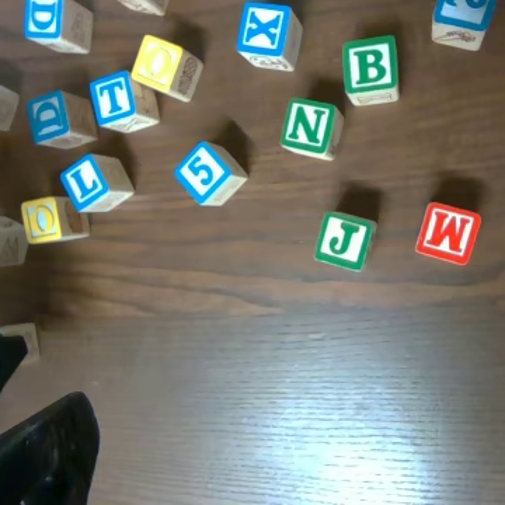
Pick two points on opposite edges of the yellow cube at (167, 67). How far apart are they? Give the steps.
True size ≈ 3.0 cm
Edges: (159, 90), (176, 46)
Size in pixels = sqrt((176 - 159)^2 + (90 - 46)^2) = 47 px
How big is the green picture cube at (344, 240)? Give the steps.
True size ≈ 3.0 cm
Edges: (337, 265), (351, 216)
Size in pixels = sqrt((351 - 337)^2 + (265 - 216)^2) = 51 px
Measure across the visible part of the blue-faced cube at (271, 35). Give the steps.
True size ≈ 3.9 cm
Edges: (238, 31), (301, 40)
Size in pixels = sqrt((301 - 238)^2 + (40 - 31)^2) = 64 px
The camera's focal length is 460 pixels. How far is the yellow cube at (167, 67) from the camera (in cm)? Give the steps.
Depth = focal length * true size / size in pixels = 460 * 3.0 / 47 = 29.4 cm
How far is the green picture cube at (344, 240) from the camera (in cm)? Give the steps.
Depth = focal length * true size / size in pixels = 460 * 3.0 / 51 = 27.1 cm
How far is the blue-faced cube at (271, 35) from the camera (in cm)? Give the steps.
Depth = focal length * true size / size in pixels = 460 * 3.9 / 64 = 28.0 cm
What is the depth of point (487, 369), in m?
0.287
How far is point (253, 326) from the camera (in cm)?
32.1
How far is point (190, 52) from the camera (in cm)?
31.6
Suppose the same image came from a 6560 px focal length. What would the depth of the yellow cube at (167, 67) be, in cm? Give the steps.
Depth = focal length * true size / size in pixels = 6560 * 3.0 / 47 = 418.7 cm
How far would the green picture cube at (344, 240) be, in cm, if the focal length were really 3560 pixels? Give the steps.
Depth = focal length * true size / size in pixels = 3560 * 3.0 / 51 = 209.4 cm
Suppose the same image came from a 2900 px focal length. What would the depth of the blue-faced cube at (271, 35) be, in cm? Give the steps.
Depth = focal length * true size / size in pixels = 2900 * 3.9 / 64 = 176.7 cm
